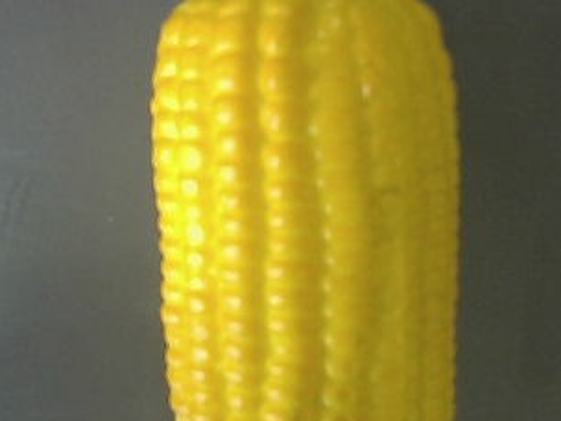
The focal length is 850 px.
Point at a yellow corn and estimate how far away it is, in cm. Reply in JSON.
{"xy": [303, 104], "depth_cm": 12.3}
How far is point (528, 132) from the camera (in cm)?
17.3
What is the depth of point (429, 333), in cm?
13.5
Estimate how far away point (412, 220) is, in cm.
12.8
